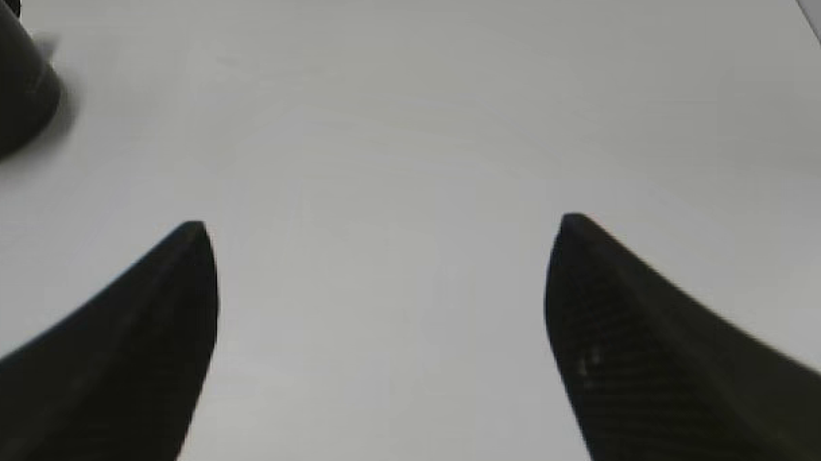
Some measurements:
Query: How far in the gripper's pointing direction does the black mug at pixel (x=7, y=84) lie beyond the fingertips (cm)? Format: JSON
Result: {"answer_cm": 25.8}
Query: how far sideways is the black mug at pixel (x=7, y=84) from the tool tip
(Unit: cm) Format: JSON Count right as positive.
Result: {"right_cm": -20.8}
